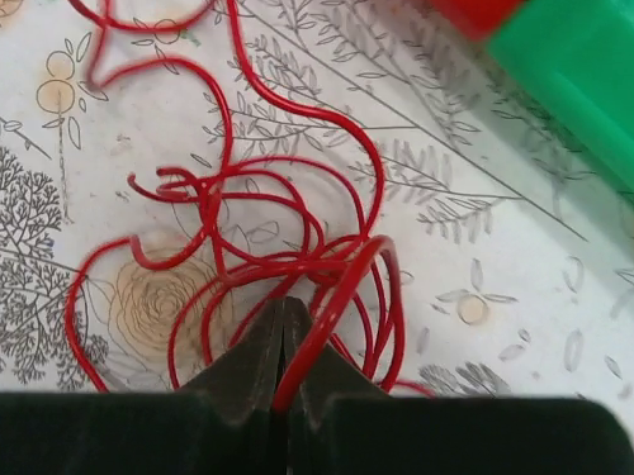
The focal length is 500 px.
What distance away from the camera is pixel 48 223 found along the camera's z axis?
0.159 meters

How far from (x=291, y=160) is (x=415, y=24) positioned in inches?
2.24

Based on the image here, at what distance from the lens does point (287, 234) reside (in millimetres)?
159

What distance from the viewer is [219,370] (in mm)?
90

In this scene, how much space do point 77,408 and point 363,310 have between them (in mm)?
130

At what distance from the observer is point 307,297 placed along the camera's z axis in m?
0.162

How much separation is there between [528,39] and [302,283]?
0.092 meters

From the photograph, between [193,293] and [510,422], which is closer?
[510,422]

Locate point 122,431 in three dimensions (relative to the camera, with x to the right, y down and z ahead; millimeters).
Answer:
(-13, 13, 32)

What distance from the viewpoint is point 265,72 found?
0.517 ft

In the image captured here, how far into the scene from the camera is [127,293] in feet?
0.524

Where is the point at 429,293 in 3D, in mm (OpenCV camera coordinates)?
(36, 18, 161)

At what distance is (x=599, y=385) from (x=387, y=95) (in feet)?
0.376

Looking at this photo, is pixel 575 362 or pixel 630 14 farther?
pixel 575 362

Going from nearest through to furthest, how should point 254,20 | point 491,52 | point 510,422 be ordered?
point 510,422 → point 491,52 → point 254,20

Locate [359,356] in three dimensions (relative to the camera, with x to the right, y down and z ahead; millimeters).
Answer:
(14, 38, 161)

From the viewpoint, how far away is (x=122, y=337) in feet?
0.526

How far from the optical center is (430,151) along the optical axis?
6.26 inches

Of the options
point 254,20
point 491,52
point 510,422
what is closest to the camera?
point 510,422

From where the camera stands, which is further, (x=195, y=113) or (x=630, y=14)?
(x=195, y=113)

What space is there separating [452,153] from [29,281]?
0.144 metres

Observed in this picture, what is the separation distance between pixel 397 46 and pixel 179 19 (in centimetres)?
6.9

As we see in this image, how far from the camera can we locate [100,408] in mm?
33
